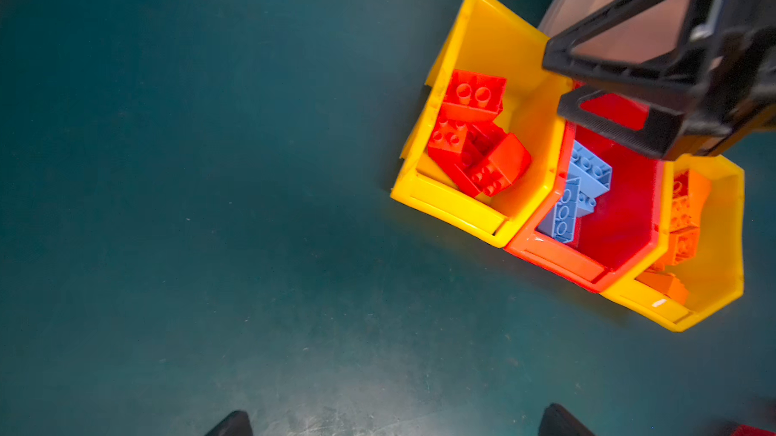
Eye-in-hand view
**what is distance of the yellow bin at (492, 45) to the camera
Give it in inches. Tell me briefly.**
Roughly 10.7 in from the viewpoint.

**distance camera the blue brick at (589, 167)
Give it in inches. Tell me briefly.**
Roughly 11.6 in from the viewpoint.

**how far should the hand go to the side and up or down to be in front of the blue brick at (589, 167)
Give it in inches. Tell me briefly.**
Roughly 8.2 in right and 1.1 in up.

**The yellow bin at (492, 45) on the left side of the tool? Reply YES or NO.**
NO

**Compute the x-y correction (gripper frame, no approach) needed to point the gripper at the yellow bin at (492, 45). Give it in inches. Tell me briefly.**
The gripper should go 3.9 in right and 5.1 in up.

